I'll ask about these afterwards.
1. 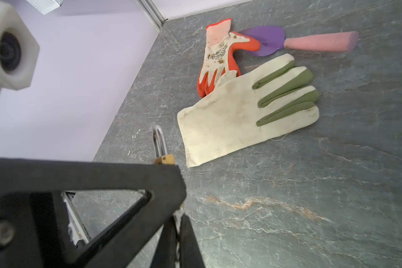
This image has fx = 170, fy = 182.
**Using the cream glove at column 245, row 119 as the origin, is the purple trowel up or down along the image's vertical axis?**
up

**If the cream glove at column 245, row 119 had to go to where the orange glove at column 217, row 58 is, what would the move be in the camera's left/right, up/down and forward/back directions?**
3.3 cm to the left, 14.0 cm up, 8.5 cm forward

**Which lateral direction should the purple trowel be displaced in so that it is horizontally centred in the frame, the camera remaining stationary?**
left

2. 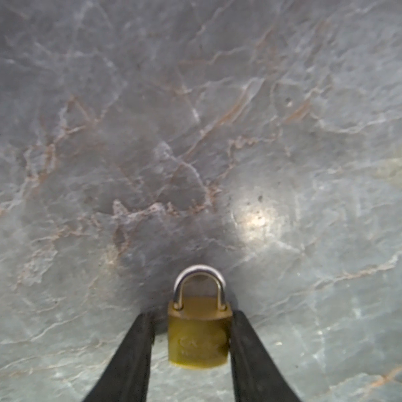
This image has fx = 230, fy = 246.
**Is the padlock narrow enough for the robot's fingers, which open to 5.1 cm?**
yes

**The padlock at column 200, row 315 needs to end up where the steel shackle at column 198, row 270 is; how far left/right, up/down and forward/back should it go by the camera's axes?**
0.1 cm to the left, 1.6 cm up, 0.2 cm forward

